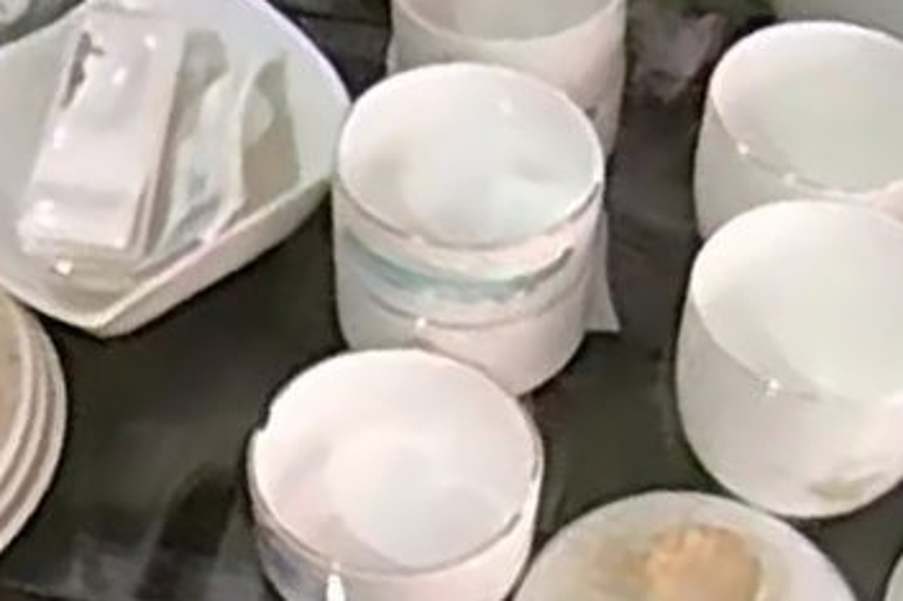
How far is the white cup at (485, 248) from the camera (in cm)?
55.8
